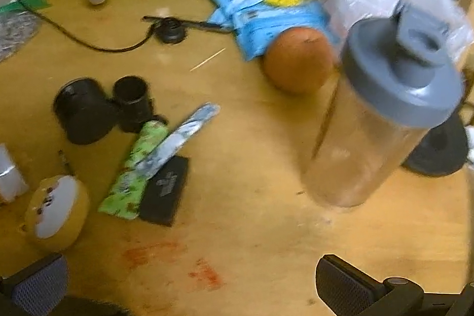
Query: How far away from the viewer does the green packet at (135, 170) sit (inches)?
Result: approximately 13.8 inches
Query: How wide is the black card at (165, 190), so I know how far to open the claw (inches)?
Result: approximately 1.3 inches
